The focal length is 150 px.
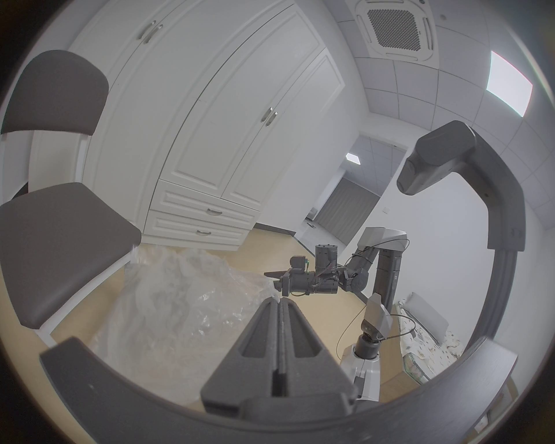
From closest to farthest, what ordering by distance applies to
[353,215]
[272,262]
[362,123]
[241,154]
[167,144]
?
[167,144] → [241,154] → [272,262] → [362,123] → [353,215]

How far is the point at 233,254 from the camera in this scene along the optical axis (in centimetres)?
128.2

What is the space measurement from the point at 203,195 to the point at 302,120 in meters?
0.855

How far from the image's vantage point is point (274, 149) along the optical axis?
3.171 feet

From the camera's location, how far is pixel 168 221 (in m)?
0.794

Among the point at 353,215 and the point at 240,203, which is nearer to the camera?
the point at 240,203

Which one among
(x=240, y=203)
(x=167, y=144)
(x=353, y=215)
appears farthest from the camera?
(x=353, y=215)

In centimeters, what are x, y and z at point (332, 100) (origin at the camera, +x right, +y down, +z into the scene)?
(45.4, -99.0, 95.7)

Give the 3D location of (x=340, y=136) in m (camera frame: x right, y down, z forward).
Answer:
(0.998, -1.354, 2.044)

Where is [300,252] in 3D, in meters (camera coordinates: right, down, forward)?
(0.365, 0.463, 2.273)

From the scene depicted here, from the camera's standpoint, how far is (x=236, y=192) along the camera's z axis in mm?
990

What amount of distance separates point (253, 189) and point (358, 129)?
8.066 ft

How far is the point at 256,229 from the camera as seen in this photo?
83.78 inches

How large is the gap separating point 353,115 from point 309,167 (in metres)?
1.233

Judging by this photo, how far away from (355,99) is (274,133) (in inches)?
79.78

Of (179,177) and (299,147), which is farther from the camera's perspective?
(299,147)

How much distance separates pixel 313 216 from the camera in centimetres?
645.5

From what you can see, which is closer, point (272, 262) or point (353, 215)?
point (272, 262)

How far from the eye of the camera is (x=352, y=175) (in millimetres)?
5866

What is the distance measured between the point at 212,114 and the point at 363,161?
485.2 cm

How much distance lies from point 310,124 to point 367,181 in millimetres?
5501

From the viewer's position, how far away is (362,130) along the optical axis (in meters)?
2.208

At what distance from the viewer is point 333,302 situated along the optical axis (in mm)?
1454
